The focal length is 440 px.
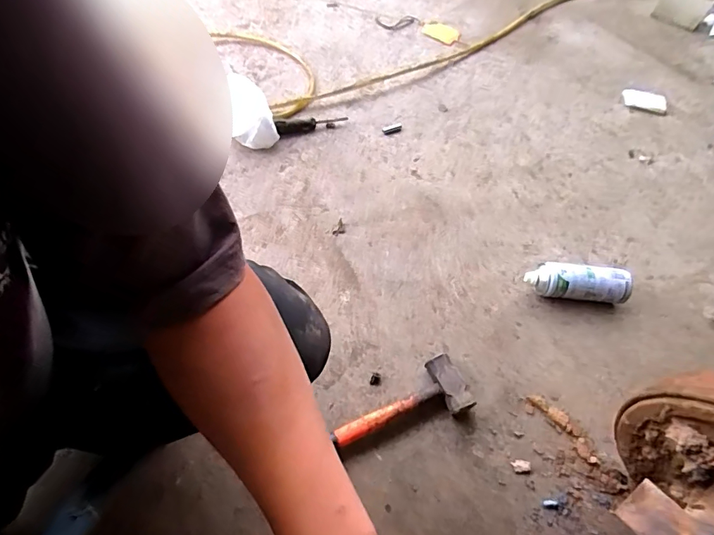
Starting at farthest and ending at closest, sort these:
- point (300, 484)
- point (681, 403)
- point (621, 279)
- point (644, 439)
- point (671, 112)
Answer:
point (671, 112), point (621, 279), point (644, 439), point (681, 403), point (300, 484)

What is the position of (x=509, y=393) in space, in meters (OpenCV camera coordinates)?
(0.258, 0.213, 0.749)

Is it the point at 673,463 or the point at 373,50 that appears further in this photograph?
the point at 373,50

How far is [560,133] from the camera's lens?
3.522 ft

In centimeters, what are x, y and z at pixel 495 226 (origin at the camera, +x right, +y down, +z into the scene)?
(29.2, -8.6, 92.9)

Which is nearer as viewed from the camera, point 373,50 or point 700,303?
point 700,303

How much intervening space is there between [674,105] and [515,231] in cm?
61.3

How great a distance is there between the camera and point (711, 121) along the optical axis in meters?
1.096

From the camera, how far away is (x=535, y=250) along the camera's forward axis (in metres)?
0.903

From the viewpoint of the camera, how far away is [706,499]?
1.720 feet

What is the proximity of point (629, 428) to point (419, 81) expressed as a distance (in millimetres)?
934

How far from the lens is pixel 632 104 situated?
112.0cm

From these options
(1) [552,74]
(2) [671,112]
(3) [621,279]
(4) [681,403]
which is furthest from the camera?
(1) [552,74]

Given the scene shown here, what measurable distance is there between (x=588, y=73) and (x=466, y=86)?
335 mm

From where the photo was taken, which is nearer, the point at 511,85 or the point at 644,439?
the point at 644,439

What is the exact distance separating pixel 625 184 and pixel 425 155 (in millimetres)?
450

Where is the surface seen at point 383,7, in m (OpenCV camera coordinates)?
(0.080, -0.771, 1.311)

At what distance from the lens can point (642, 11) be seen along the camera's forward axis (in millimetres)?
1283

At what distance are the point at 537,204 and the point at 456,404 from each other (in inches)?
19.23

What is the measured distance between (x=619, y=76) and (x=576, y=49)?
205mm

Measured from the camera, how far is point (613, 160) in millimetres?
1026

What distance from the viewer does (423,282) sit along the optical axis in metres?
0.849

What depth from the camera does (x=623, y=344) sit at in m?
0.811
